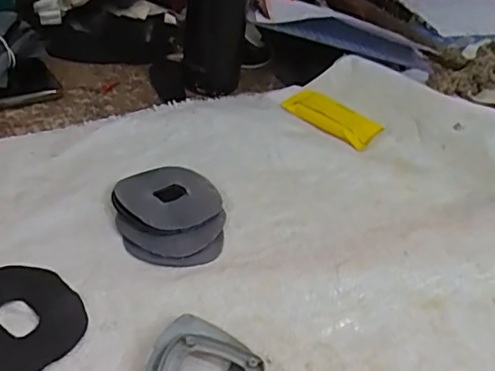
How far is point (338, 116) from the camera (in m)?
0.576
